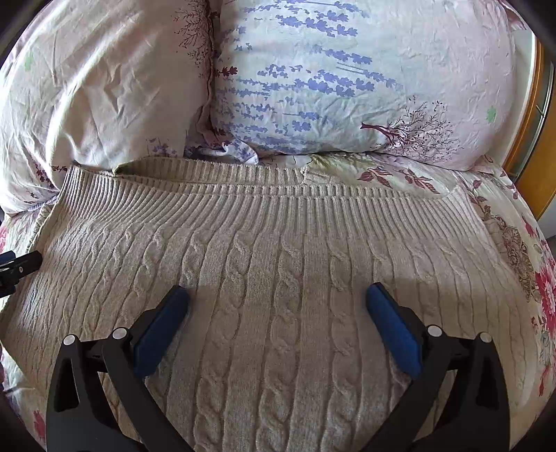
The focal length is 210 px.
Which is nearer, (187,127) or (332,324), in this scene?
(332,324)

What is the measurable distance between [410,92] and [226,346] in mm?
228

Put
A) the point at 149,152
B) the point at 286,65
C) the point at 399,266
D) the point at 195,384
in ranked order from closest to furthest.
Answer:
the point at 195,384
the point at 399,266
the point at 286,65
the point at 149,152

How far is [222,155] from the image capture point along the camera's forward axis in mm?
193

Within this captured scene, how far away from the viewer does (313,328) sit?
3.66 inches

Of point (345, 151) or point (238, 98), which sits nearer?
point (238, 98)

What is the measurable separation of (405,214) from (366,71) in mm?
123

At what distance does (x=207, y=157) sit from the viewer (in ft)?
0.641

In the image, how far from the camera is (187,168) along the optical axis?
18.0 centimetres

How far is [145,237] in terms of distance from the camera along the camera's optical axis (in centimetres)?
12.4

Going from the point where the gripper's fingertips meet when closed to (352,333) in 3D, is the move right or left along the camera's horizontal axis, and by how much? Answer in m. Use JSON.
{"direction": "right", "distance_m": 0.035}

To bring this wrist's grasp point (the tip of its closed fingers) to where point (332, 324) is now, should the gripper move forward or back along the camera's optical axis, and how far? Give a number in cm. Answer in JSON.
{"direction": "back", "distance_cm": 3.5}

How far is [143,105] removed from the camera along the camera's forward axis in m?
0.131

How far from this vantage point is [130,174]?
0.160 metres

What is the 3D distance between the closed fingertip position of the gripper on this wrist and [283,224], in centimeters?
4.0

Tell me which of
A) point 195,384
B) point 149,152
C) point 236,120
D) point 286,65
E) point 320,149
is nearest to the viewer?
point 195,384

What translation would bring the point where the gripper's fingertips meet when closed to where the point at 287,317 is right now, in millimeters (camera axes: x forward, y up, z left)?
(-32, -8, -4)

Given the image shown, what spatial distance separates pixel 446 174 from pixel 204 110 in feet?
0.965

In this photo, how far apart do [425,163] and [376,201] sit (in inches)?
5.27

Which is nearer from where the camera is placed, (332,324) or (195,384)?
(195,384)

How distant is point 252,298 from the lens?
0.340 feet

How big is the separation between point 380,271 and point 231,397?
0.341ft

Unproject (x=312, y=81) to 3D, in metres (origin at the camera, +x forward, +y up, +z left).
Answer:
(0.147, 0.120, -0.029)

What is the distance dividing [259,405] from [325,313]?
0.055m

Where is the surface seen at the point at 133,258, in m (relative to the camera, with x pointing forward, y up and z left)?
(0.111, -0.021, 0.090)

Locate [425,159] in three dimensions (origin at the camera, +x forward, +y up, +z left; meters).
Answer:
(0.210, 0.082, -0.183)

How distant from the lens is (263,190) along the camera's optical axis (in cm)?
17.3
